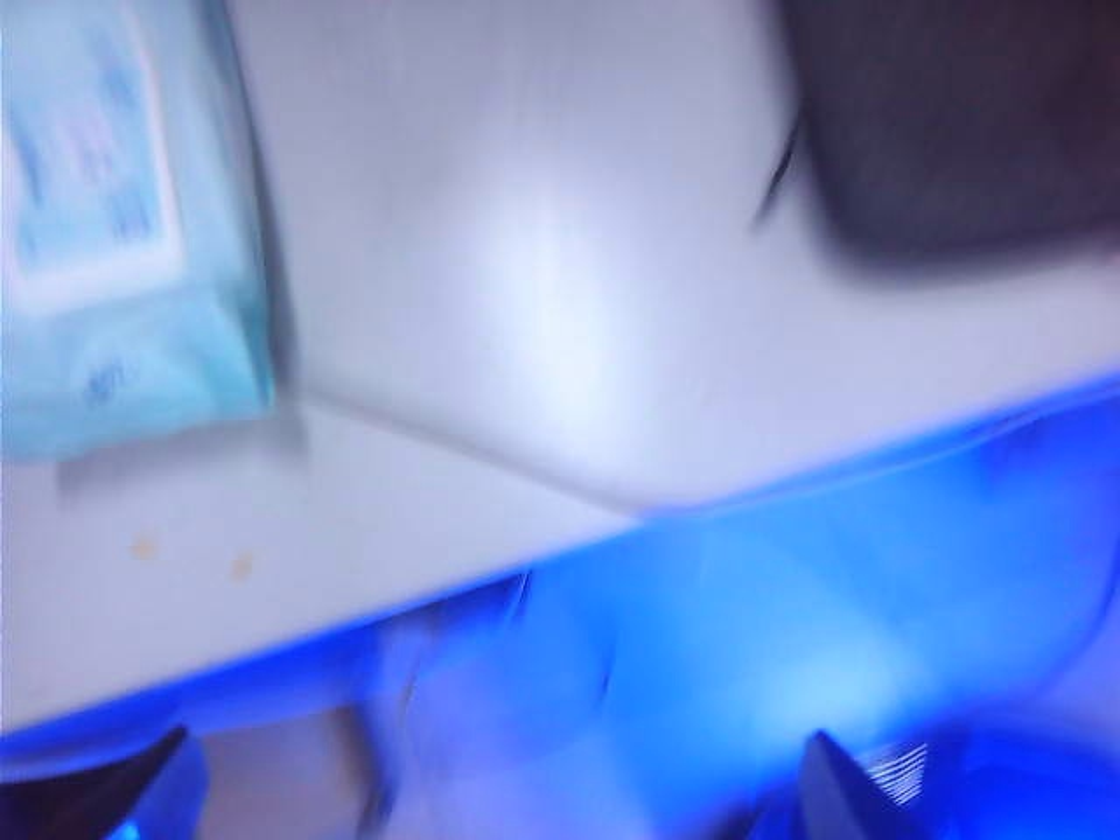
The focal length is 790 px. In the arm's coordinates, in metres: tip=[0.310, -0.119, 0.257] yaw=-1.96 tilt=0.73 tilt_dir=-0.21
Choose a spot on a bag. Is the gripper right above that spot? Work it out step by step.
Bag: pixel (963, 123)
Going straight down, the gripper lands at: (635, 636)
Error right in the picture ≈ 0.130 m
Error up in the picture ≈ 0.203 m
Picture right, in the arm's axes = (cos(yaw), sin(yaw)) = (cos(-1.96), sin(-1.96)) = (-0.379, -0.925)
Picture up, in the arm's axes = (-sin(yaw), cos(yaw)) = (0.925, -0.379)
Move = error right · picture right + error up · picture up = 0.130 · (-0.379, -0.925) + 0.203 · (0.925, -0.379) = (0.139, -0.197) m
New position = tip + move = (0.310, -0.119) + (0.139, -0.197) = (0.449, -0.316) m
Length of the move = √(0.139² + (-0.197)²) = 0.241 m
Lined up (within 0.02 m)? 0.241 ≥ 0.02, so no
